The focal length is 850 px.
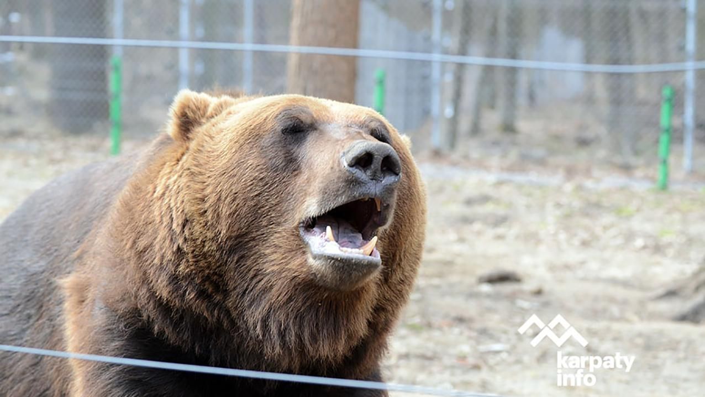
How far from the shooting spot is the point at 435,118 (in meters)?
14.1

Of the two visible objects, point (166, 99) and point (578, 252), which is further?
point (166, 99)

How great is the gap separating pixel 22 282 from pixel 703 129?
15837 millimetres

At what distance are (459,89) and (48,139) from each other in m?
8.14

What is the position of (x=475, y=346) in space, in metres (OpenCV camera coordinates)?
(0.89, 1.07, 6.16)

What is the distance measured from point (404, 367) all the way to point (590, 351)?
1.37 metres

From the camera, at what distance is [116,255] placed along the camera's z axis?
11.6ft

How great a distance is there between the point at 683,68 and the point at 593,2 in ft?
22.5

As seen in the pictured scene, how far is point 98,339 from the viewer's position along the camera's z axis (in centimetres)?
340

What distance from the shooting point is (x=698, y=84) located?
57.4 ft

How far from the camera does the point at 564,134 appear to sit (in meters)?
21.0

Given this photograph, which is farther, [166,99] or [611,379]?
[166,99]

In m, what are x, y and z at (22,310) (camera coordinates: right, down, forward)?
(-1.62, 0.55, 4.19)

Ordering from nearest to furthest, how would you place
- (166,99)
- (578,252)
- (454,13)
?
(578,252)
(166,99)
(454,13)

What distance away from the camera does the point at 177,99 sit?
3.74 m

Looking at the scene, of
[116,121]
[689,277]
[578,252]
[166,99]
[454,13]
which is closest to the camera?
[689,277]

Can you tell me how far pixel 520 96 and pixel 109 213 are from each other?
28790 mm

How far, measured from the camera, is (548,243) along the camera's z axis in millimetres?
9172

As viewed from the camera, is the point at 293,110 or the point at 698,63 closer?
the point at 293,110

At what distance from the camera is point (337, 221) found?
3.28m

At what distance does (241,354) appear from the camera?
3389 mm

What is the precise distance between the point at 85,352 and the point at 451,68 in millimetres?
15731

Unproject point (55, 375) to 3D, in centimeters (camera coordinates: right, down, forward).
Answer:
(-134, 80, 387)
